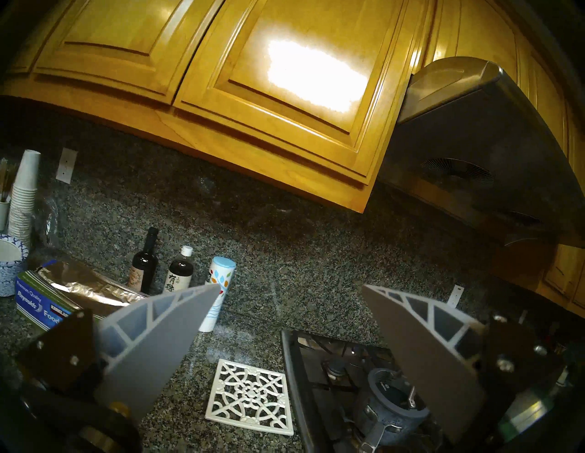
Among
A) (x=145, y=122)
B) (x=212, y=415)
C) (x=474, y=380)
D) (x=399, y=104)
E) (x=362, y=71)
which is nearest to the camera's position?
(x=474, y=380)

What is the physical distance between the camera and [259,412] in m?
0.395

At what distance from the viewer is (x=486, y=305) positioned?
38.97 inches

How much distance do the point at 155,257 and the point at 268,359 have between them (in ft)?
1.484

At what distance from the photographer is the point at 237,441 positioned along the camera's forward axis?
32.8cm

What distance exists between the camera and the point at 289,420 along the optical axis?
15.52 inches

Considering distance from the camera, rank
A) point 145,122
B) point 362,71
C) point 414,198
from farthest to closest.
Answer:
point 414,198, point 362,71, point 145,122

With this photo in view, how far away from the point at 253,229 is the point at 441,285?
0.834 m

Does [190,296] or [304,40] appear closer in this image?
[190,296]

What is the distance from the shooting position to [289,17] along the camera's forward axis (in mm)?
372

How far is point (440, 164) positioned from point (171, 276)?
80.4 centimetres

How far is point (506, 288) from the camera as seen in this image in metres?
1.003

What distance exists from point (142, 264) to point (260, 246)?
0.363 metres

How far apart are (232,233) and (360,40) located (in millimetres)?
617

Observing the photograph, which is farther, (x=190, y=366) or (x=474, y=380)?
(x=190, y=366)

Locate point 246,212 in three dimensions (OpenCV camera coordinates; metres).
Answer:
(-0.147, -0.049, 0.717)

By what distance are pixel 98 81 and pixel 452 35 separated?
819 millimetres

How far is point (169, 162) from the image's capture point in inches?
25.67

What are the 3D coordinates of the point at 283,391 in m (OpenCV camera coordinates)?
(-0.020, 0.379, 0.476)

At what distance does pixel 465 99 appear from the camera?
0.993ft

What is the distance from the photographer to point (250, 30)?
36.7cm

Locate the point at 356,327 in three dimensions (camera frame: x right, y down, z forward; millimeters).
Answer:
(260, 402, 859)

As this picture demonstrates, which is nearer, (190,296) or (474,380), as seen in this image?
(474,380)
